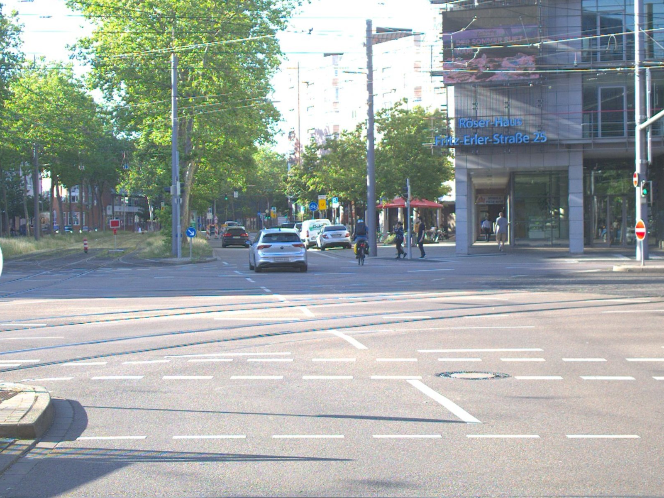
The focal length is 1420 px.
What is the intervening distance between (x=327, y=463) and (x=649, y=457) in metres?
2.19

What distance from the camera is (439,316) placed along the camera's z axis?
77.2ft

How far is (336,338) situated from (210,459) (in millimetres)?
9837

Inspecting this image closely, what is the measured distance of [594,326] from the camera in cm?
2052

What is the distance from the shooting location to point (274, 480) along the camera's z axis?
8554 mm

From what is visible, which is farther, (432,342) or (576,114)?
(576,114)

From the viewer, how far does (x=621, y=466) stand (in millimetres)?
9133

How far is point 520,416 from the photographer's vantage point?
455 inches

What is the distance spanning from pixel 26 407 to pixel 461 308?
50.4ft

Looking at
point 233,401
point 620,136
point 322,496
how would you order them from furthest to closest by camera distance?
1. point 620,136
2. point 233,401
3. point 322,496

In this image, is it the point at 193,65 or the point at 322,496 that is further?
the point at 193,65

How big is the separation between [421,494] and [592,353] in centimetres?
900

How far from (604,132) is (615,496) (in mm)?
54537

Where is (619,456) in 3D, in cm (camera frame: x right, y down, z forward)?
(192, 138, 953)

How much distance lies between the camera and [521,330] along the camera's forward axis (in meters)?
19.9

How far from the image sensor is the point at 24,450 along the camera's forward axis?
9.74 m

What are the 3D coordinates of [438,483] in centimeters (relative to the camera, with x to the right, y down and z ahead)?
(64, 140, 855)

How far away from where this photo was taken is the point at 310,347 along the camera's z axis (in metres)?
17.8

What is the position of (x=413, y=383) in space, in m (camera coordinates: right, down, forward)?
(0.79, 1.30, 13.88)

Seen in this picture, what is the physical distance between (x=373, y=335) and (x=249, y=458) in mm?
10493

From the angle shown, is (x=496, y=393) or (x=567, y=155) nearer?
(x=496, y=393)

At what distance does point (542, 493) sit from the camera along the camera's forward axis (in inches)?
322

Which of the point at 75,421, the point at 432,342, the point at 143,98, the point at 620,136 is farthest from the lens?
the point at 143,98
